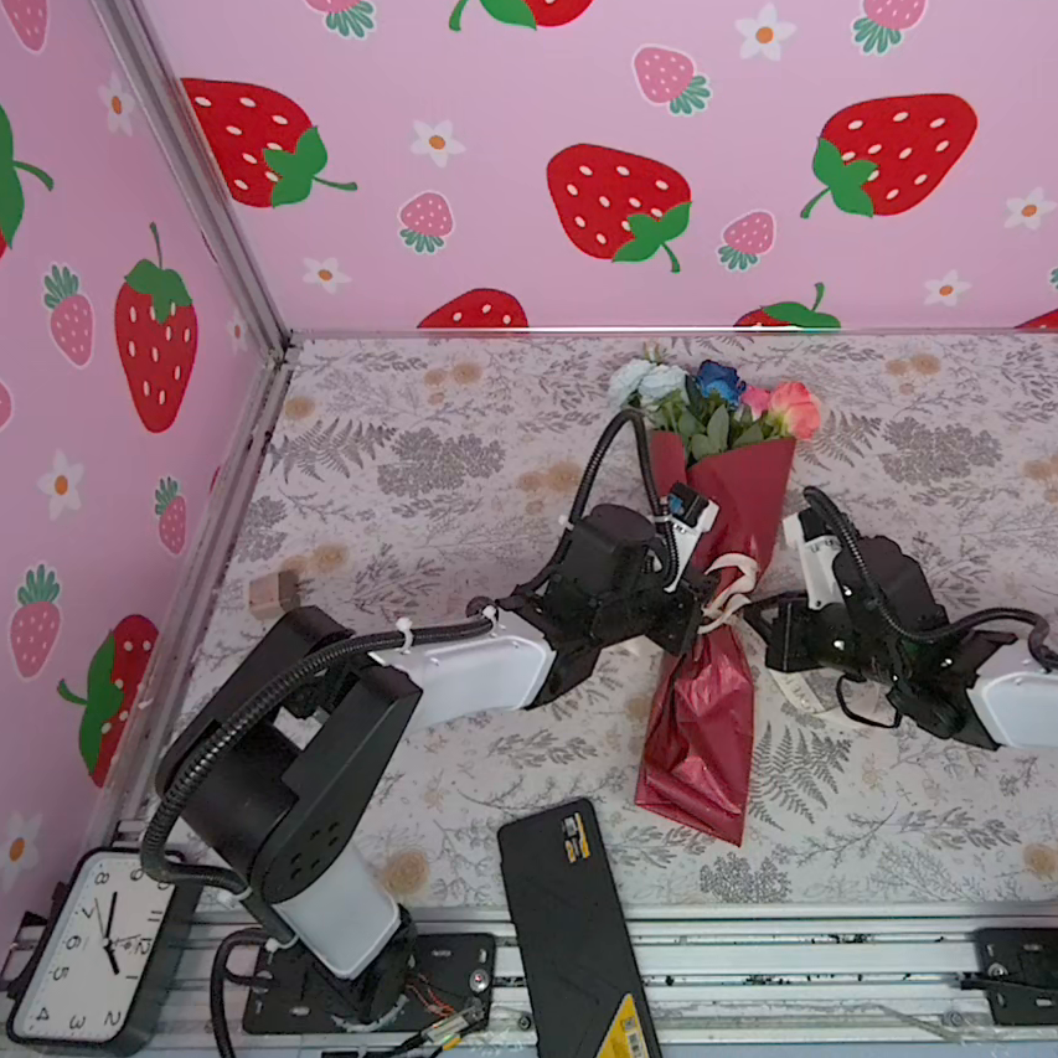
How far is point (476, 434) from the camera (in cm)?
113.5
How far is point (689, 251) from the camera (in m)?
1.188
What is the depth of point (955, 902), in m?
0.799
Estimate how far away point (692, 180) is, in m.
1.107
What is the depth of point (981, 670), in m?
0.651
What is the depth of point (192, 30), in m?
0.956
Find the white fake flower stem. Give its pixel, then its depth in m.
(651, 382), 1.105 m
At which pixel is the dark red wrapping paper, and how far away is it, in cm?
(698, 773), 82.7 cm
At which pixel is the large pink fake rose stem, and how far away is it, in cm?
(803, 407), 110.7 cm
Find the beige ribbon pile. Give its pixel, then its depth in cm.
(733, 603), 90.4 cm
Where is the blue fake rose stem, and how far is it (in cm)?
(715, 378), 110.1 cm
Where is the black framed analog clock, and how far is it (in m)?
(114, 918), 0.761 m
